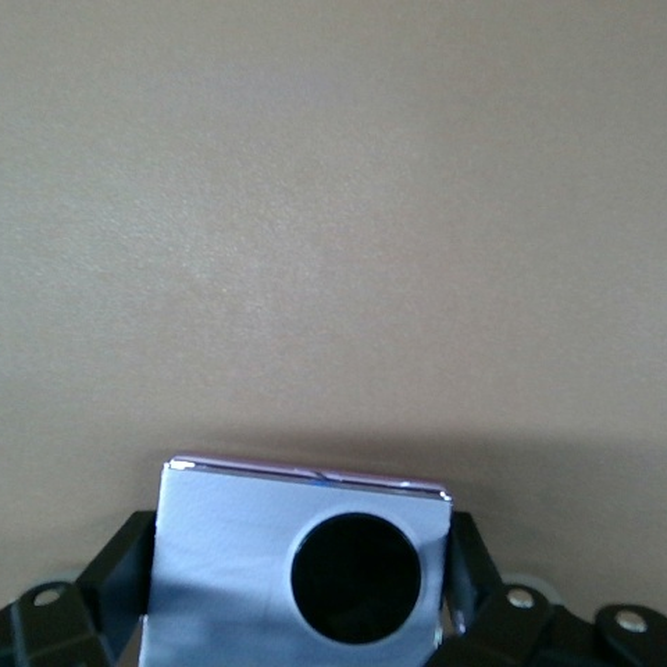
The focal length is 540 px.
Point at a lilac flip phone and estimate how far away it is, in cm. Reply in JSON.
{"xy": [299, 570], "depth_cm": 12.9}
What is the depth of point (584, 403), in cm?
15.7
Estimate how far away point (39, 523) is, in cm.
15.1
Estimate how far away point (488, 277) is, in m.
0.159
